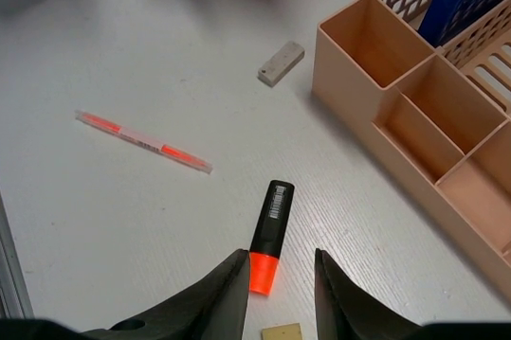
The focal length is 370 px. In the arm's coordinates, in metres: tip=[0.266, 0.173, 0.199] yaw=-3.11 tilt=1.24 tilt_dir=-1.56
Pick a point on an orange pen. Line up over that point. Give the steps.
Orange pen: pixel (156, 146)
Going straight down, the gripper lands at: (280, 309)
Gap right in the image ≈ -0.125 m
Gap up in the image ≈ 0.154 m
Image right, in the arm's axes = (cos(yaw), sin(yaw)) = (cos(-3.11), sin(-3.11)) = (-1.000, -0.032)
Image up, in the arm's axes = (-sin(yaw), cos(yaw)) = (0.032, -1.000)
Move = gap right × image right + gap up × image up = -0.125 × (-1.000, -0.032) + 0.154 × (0.032, -1.000) = (0.130, -0.150) m
Target = tip + move = (0.266, 0.173) + (0.130, -0.150) = (0.396, 0.023) m
Length of the move = √(0.130² + (-0.150)²) = 0.198 m
Lined up before moving (within 0.02 m)? 0.198 ≥ 0.02, so no
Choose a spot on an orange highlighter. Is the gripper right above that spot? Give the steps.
Orange highlighter: pixel (265, 247)
Going straight down, the gripper lands at: (280, 309)
Gap right in the image ≈ -0.014 m
Gap up in the image ≈ 0.050 m
Image right, in the arm's axes = (cos(yaw), sin(yaw)) = (cos(-3.11), sin(-3.11)) = (-1.000, -0.032)
Image up, in the arm's axes = (-sin(yaw), cos(yaw)) = (0.032, -1.000)
Move = gap right × image right + gap up × image up = -0.014 × (-1.000, -0.032) + 0.050 × (0.032, -1.000) = (0.016, -0.050) m
Target = tip + move = (0.266, 0.173) + (0.016, -0.050) = (0.282, 0.123) m
Length of the move = √(0.016² + (-0.050)²) = 0.052 m
Lined up (within 0.02 m)? 0.052 ≥ 0.02, so no
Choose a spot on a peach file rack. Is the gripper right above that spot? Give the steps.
Peach file rack: pixel (483, 122)
Going straight down, the gripper lands at: (280, 309)
Gap right in the image ≈ 0.166 m
Gap up in the image ≈ 0.146 m
Image right, in the arm's axes = (cos(yaw), sin(yaw)) = (cos(-3.11), sin(-3.11)) = (-1.000, -0.032)
Image up, in the arm's axes = (-sin(yaw), cos(yaw)) = (0.032, -1.000)
Move = gap right × image right + gap up × image up = 0.166 × (-1.000, -0.032) + 0.146 × (0.032, -1.000) = (-0.161, -0.151) m
Target = tip + move = (0.266, 0.173) + (-0.161, -0.151) = (0.105, 0.022) m
Length of the move = √((-0.161)² + (-0.151)²) = 0.221 m
Lined up (within 0.02 m)? 0.221 ≥ 0.02, so no
